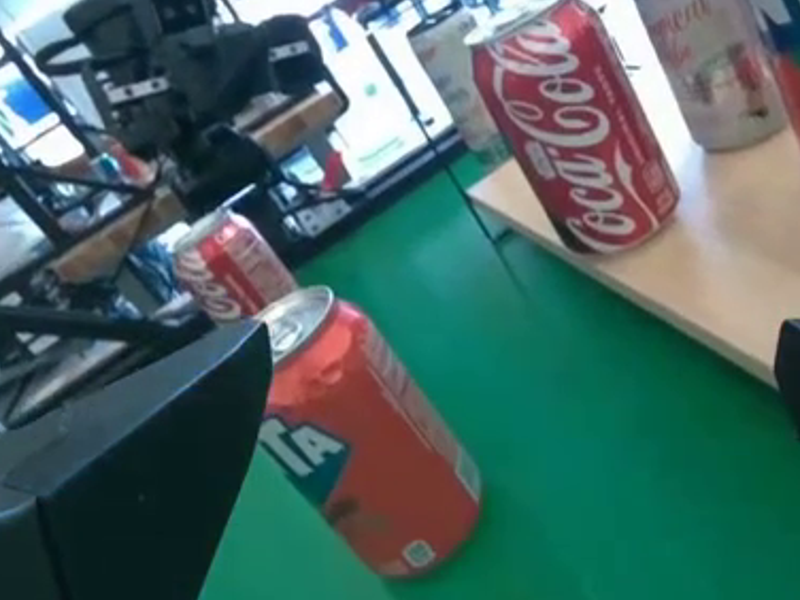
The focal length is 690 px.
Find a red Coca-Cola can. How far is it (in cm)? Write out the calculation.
Position in the image: (552, 79)
Endpoints: (518, 11), (635, 245)
Size in pixels = √((635 − 518)² + (245 − 11)²) = 262 px
Actual size ≈ 12.2 cm
Depth = focal length × actual size ÷ size in pixels = 690 × 12.2 ÷ 262 = 32.1 cm
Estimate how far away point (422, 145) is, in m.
0.769
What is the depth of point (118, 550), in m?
0.068
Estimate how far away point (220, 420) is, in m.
0.088
